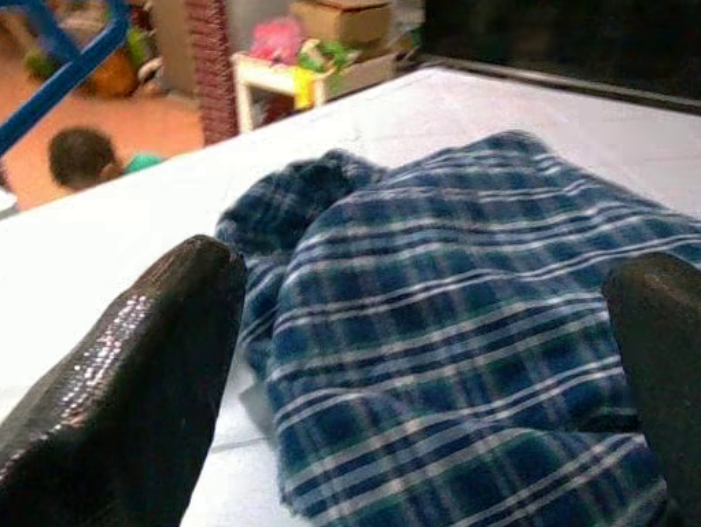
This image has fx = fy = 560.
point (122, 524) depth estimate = 6.3 cm.
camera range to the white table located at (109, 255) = 34.0 cm.
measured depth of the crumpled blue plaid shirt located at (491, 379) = 18.1 cm.
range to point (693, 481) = 7.5 cm.
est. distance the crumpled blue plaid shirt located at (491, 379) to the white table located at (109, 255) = 25.2 cm.
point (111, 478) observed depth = 6.0 cm.
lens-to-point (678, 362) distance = 7.8 cm.
